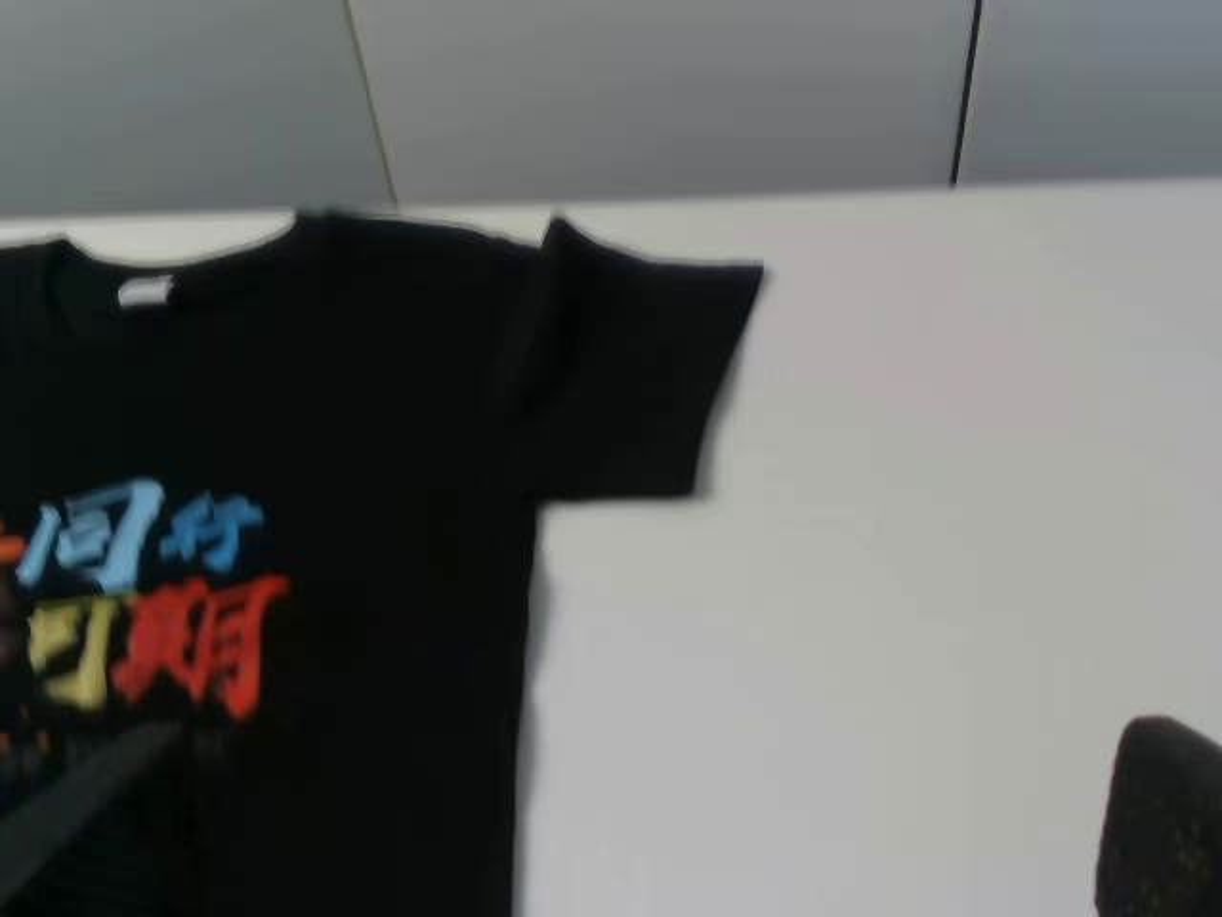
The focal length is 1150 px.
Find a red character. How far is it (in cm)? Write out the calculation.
Location: (214, 654)
Edge pixels: (133, 628), (259, 646)
Size in the image = sqrt((259 - 133)^2 + (646 - 628)^2) = 127 px
True size: about 5.6 cm
Depth = focal length * true size / size in the image = 1150 * 5.6 / 127 = 50.7 cm
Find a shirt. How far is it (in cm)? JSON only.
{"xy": [287, 453], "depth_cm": 55.4}
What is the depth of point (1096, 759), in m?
0.410
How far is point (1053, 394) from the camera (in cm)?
53.5
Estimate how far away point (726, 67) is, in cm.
72.5
